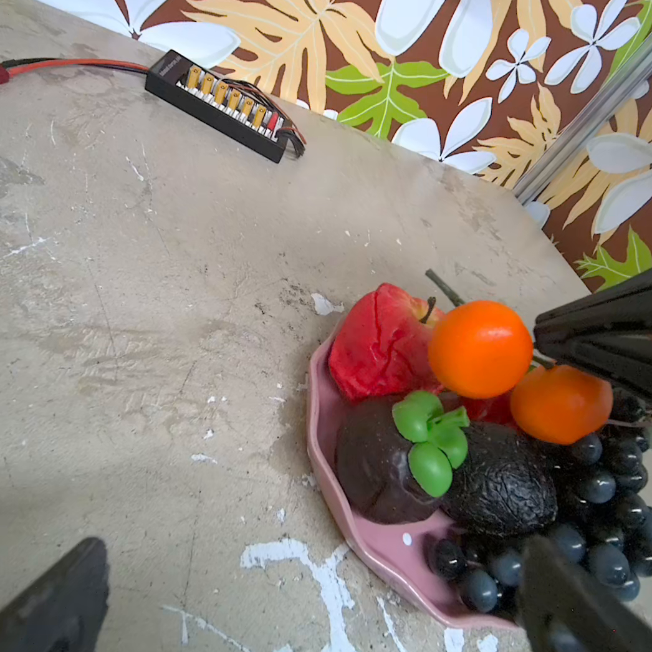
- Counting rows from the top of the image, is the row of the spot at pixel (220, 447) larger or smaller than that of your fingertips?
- The row number is smaller for the spot at pixel (220, 447).
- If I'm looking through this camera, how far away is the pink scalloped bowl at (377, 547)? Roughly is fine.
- Depth: 22 centimeters.
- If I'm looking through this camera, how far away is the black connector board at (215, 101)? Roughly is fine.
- Depth: 41 centimeters.
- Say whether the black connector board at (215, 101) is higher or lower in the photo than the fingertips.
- In the photo, the black connector board at (215, 101) appears higher than the fingertips.
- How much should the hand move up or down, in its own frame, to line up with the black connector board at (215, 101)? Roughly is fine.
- It's 9 centimeters up.
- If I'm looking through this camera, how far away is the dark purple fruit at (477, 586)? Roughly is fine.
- Depth: 21 centimeters.
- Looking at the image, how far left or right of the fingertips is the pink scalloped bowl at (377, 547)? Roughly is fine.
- Close to 3 centimeters right.
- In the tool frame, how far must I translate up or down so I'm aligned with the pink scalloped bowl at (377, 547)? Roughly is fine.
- It's 11 centimeters down in the gripper's frame.
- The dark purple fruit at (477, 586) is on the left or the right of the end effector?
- Right.
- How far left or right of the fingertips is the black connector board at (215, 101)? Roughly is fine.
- Looks like 10 centimeters left.
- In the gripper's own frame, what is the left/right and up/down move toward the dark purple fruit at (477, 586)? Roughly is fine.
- It's 8 centimeters right and 12 centimeters down in the gripper's frame.
